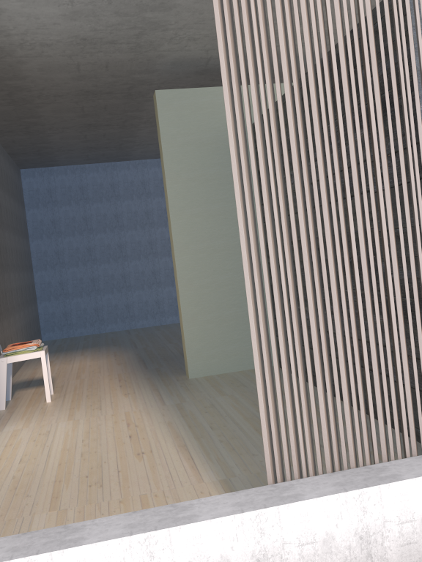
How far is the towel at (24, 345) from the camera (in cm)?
545.7
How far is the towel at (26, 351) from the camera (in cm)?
545.9
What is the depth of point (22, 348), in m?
5.439
